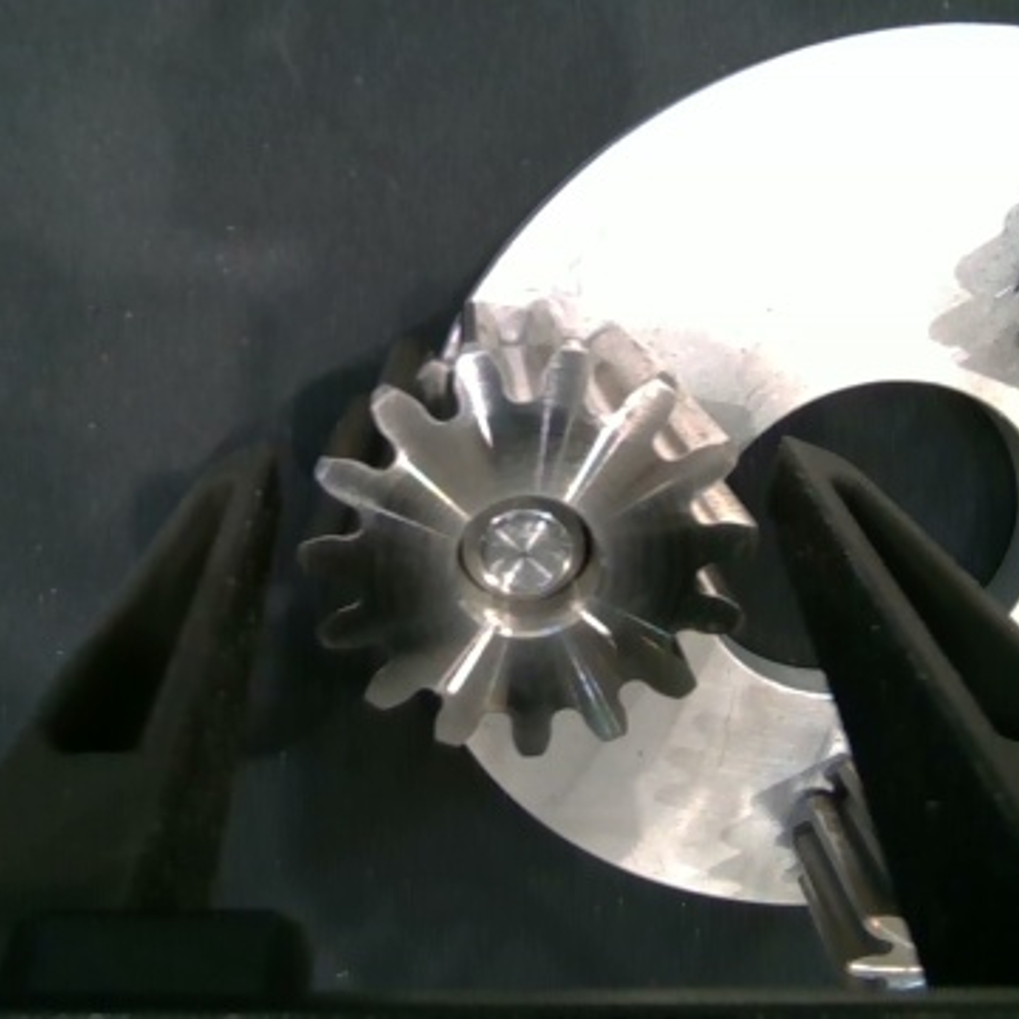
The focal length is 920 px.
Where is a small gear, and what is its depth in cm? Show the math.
Pixel: (550, 510)
Endpoints: (372, 701), (679, 395)
Span in the image = sqrt((679 - 372)**2 + (701 - 395)**2) = 433 px
Physical span ~ 5.0 cm
Distance = focal length * physical span / span in the image = 920 * 5.0 / 433 = 10.6 cm
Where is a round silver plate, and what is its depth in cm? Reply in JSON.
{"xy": [808, 230], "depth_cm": 11.8}
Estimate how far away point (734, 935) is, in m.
0.172
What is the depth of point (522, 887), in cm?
17.0
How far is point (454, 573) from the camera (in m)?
0.105
